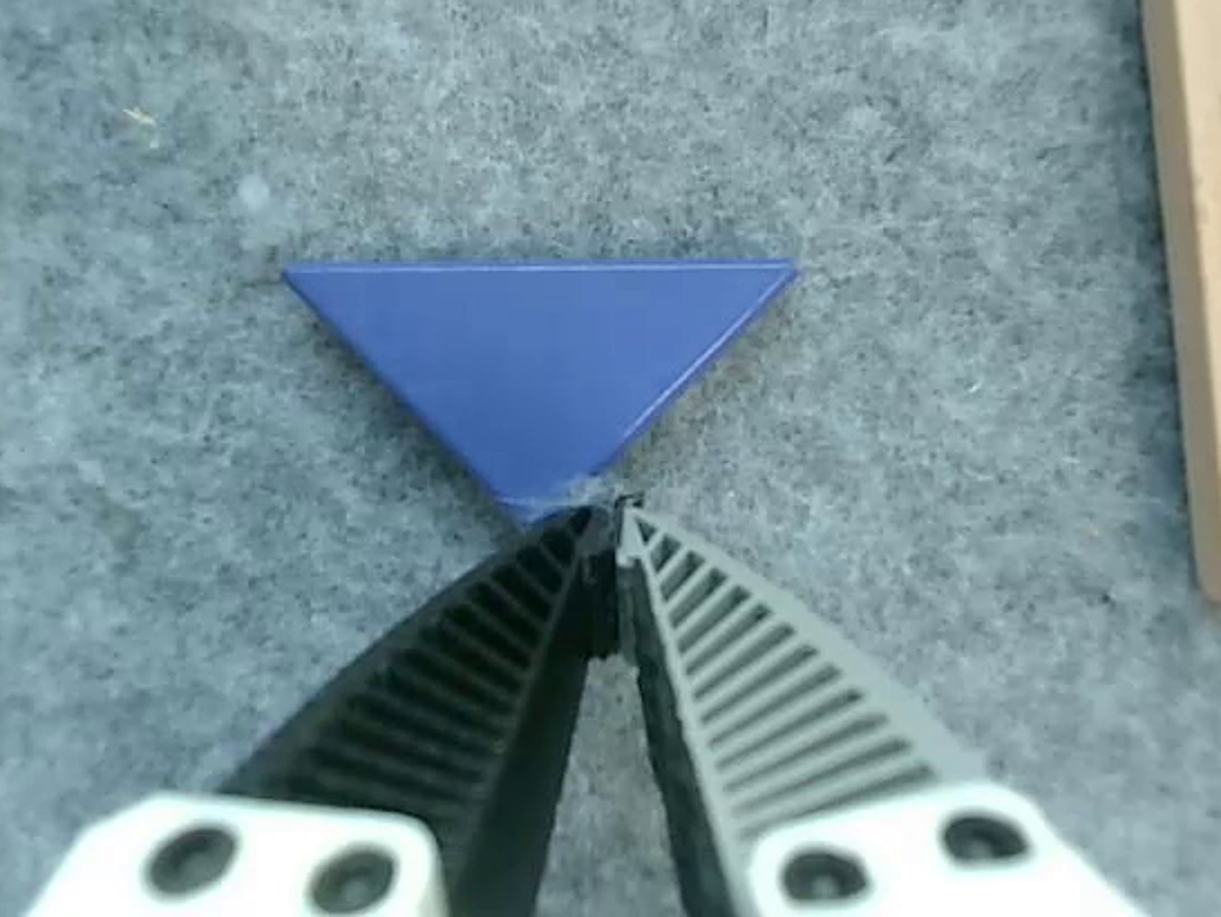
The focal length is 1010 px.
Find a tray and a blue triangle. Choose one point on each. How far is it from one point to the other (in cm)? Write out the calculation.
Tray: at (1210, 224), depth: about 11.6 cm
Blue triangle: at (542, 358), depth: about 12.1 cm
Offset across the image: about 7.8 cm
Depth offset = 12.1 - 11.6 = 0.5 cm
Total distance = sqrt(offset across the image^2 + depth offset^2) = sqrt(7.8^2 + 0.5^2) = 7.8 cm
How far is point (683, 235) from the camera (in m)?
0.127
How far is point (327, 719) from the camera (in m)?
0.089
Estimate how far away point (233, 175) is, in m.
0.130
